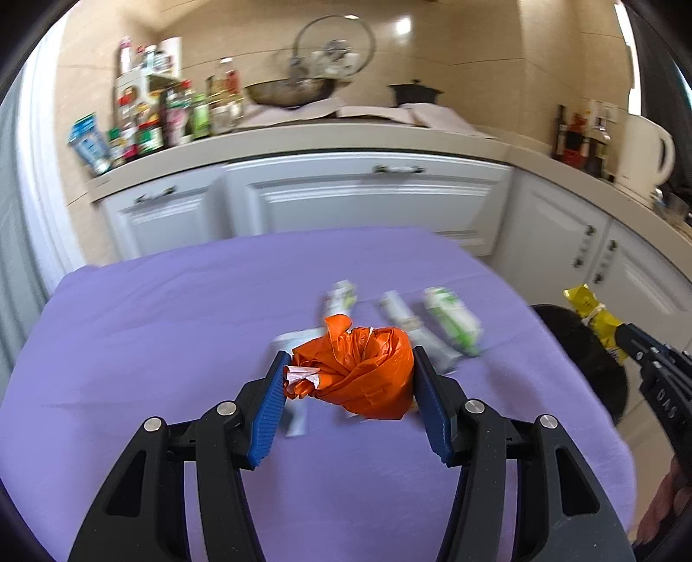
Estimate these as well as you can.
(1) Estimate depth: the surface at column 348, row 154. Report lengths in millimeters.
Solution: 529
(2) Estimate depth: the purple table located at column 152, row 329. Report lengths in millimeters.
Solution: 243
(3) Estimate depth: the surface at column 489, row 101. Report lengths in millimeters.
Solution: 739
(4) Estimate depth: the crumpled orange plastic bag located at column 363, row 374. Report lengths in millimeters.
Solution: 94
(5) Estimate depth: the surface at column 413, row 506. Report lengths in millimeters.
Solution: 125
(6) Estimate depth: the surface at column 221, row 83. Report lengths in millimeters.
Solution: 559
